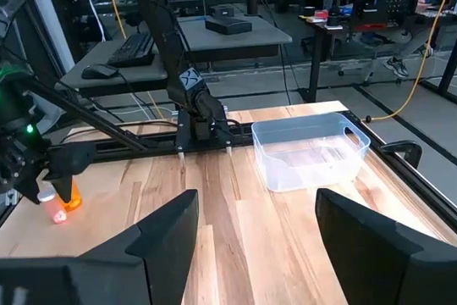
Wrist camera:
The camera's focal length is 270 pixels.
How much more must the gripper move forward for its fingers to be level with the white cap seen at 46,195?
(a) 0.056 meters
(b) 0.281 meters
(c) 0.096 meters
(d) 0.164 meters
(b)
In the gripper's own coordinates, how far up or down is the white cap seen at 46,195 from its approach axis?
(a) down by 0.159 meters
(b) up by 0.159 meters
(a)
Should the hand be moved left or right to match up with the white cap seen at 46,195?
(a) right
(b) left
(b)
